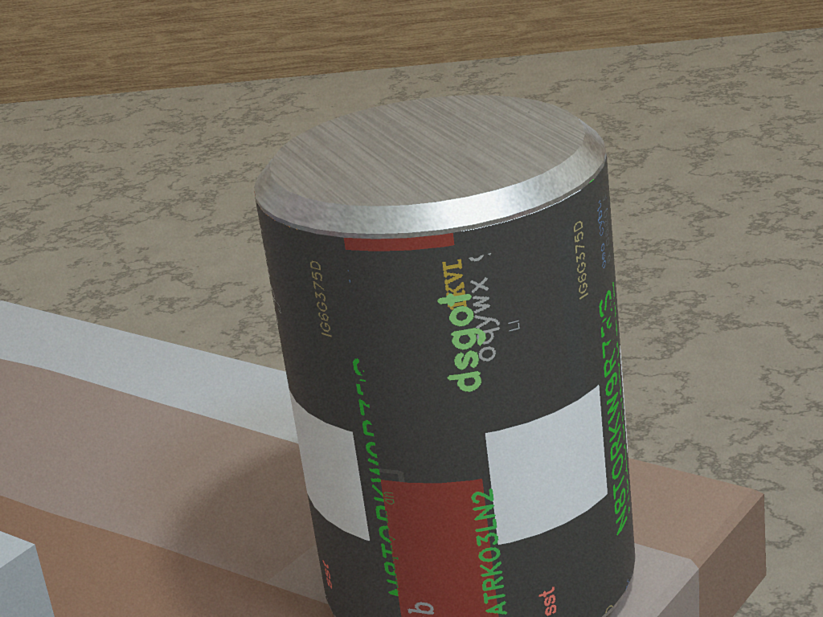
The real-world distance between the spot at (394,504) and the can at (454,357) is approximately 3.8 cm.
Judging by eye, the can at (454,357) is 29.8 cm from the camera.
Looking at the spot at (468,472) and the spot at (249,176), the one further back is the spot at (249,176).
